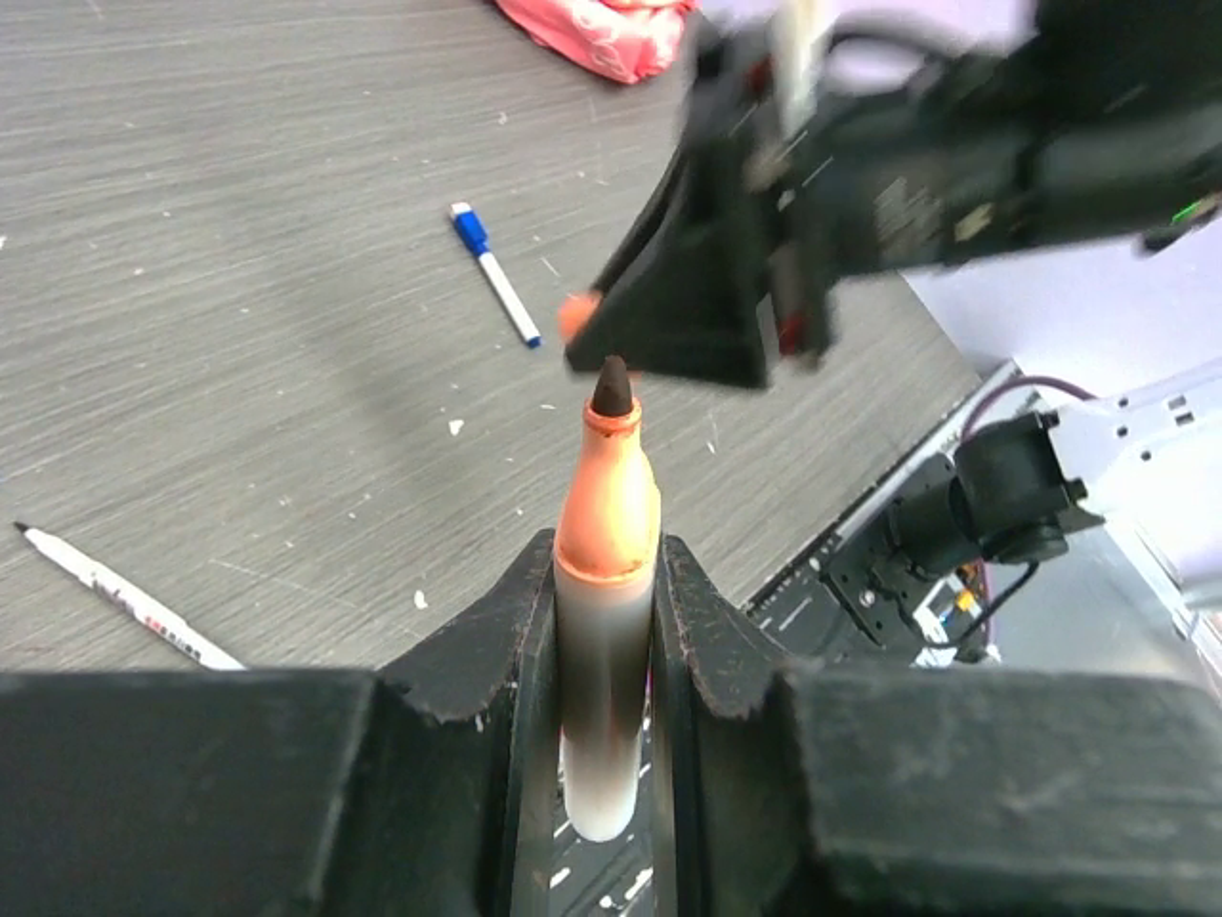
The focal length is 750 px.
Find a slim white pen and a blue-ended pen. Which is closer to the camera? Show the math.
Slim white pen: at (96, 574), depth ~ 32.7 cm
Blue-ended pen: at (468, 228), depth ~ 49.3 cm
Depths: 32.7 < 49.3
Closer to the camera: slim white pen
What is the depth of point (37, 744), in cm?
3.2
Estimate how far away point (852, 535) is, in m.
0.555
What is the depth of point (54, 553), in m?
0.323
